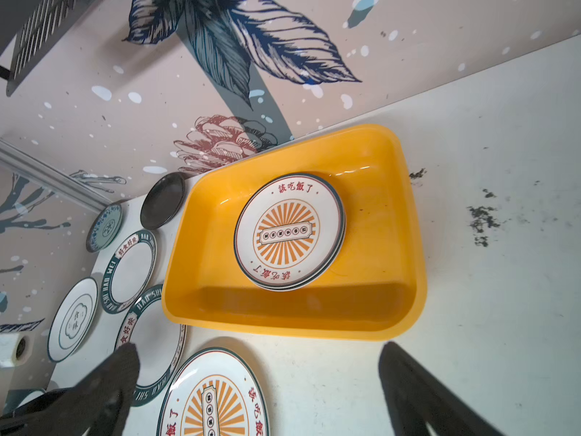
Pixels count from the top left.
Along the image's vertical axis, the white orange-sunburst plate @ x=290, y=226 is displaced from the thin-rimmed white plate @ x=157, y=336 in this direction: up.
Horizontal move in the image needed to bring the thin-rimmed white plate @ x=157, y=336 to the white orange-sunburst plate @ x=290, y=226: right.
